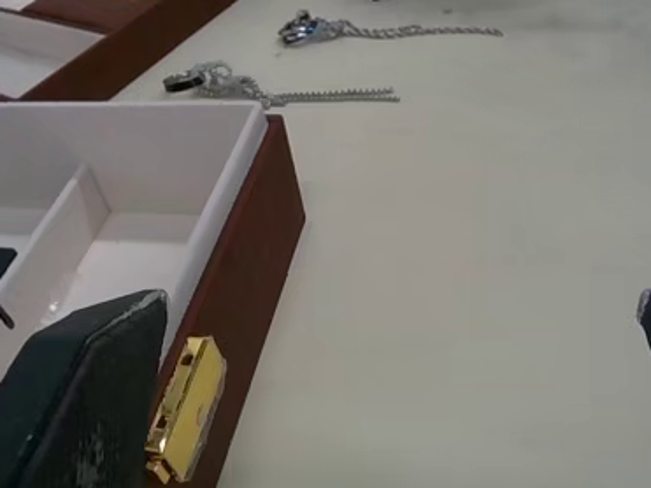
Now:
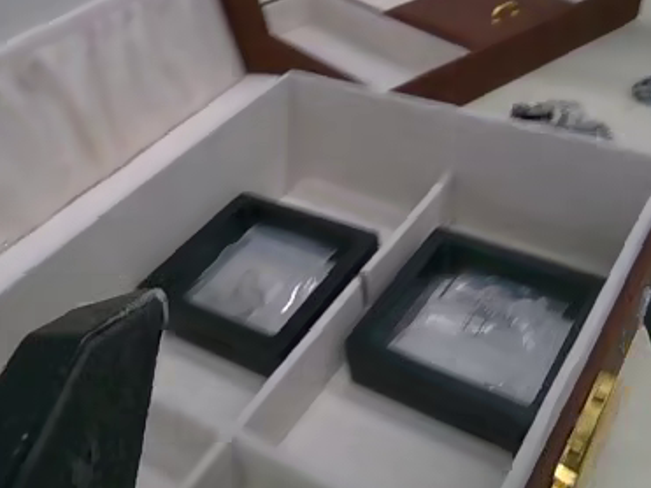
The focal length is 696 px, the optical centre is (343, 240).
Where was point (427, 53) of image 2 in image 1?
[69, 45]
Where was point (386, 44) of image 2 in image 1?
[36, 44]
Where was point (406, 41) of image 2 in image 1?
[50, 37]
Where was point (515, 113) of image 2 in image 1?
[167, 86]
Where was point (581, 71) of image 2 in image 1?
[234, 28]
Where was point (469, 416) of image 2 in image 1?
hidden
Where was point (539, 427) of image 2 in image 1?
hidden
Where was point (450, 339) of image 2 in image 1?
hidden
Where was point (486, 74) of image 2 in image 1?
[135, 53]
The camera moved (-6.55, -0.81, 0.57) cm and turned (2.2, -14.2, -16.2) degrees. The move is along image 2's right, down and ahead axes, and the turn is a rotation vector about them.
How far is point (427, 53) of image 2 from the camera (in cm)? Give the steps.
Match in image 1: (69, 45)
Lens distortion: small
Corrected for the turn = (69, 45) rotated by (-2.2, 14.2, 16.2) degrees = (310, 42)
Shift in x = 310 - 427 = -117 px
Pixels from centre = 310 - 343 = -33 px
Depth = (focal length * move right - pixels from centre * move ahead) / shift = (696 * (-6.55) - (-33) * 0.57) / (-117) = (-4558.8 - (-18.81)) / (-117) = -4539.99 / (-117) = 38.8 cm
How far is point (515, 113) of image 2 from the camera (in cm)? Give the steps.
Match in image 1: (167, 86)
Lens distortion: small
Corrected for the turn = (167, 86) rotated by (-2.2, 14.2, 16.2) degrees = (386, 99)
Shift in x = 386 - 515 = -129 px
Pixels from centre = 386 - 343 = 43 px
Depth = (focal length * move right - pixels from centre * move ahead) / shift = (696 * (-6.55) - 43 * 0.57) / (-129) = (-4558.8 - 24.51) / (-129) = -4583.31 / (-129) = 35.5 cm
